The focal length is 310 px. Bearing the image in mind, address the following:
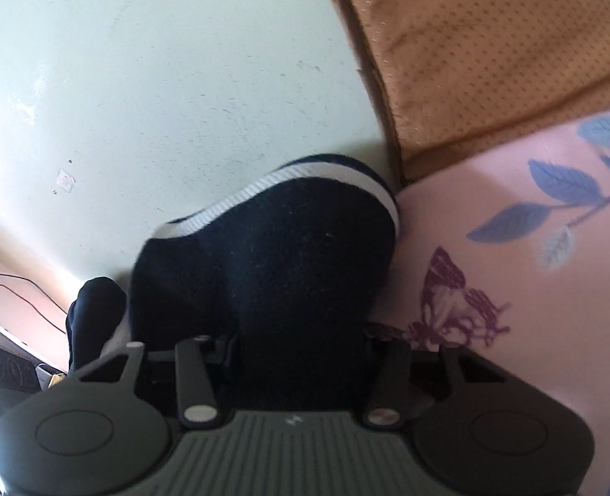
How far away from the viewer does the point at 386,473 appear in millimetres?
41

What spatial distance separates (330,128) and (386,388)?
16.4 cm

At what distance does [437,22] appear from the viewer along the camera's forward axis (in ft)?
0.363

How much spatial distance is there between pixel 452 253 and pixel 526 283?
0.041 meters

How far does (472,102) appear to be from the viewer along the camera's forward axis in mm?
137

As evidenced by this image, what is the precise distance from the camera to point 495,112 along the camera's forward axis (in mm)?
136

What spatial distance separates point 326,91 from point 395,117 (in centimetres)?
4.3

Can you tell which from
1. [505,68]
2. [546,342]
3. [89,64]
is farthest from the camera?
[89,64]

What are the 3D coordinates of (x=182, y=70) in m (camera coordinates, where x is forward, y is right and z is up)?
(0.165, -0.078, 0.116)

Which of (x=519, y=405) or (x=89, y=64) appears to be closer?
(x=519, y=405)

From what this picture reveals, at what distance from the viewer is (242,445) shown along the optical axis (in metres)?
0.048

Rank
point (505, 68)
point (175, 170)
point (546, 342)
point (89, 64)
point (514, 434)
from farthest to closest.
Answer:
point (175, 170) → point (89, 64) → point (505, 68) → point (546, 342) → point (514, 434)

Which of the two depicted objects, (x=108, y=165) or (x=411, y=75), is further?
(x=108, y=165)

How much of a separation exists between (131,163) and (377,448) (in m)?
0.272

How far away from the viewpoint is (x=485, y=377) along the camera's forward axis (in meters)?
0.071

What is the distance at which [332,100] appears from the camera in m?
0.172

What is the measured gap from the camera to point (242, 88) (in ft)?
0.570

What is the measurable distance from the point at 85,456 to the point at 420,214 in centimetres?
16.9

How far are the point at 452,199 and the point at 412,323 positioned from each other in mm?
68

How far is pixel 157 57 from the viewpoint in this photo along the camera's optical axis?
15.8 centimetres

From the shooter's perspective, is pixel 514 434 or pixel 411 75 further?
pixel 411 75

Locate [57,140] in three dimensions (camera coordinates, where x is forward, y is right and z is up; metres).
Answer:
(0.216, -0.241, 0.107)

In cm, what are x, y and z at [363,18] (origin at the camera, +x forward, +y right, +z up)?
(12.2, 3.1, 11.5)
